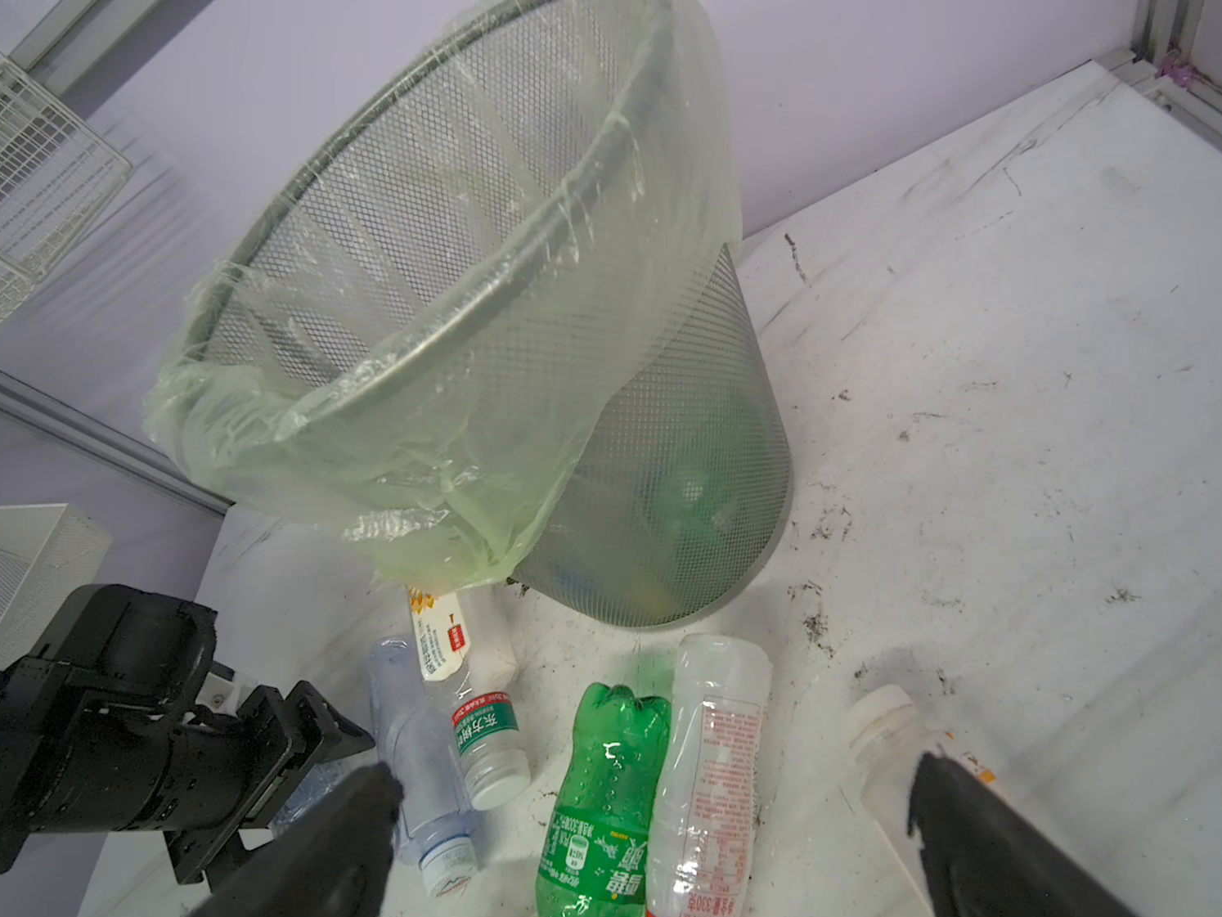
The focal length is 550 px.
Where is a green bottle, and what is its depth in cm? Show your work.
Pixel: (595, 847)
Edge pixels: (548, 828), (646, 842)
Apparent size = √((646 - 548)² + (842 - 828)²) = 99 px
Real size ≈ 5.4 cm
Distance = focal length × real size / apparent size = 550 × 5.4 / 99 = 30.0 cm
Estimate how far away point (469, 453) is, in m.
0.186
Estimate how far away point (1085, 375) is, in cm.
34.8
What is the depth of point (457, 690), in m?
0.385
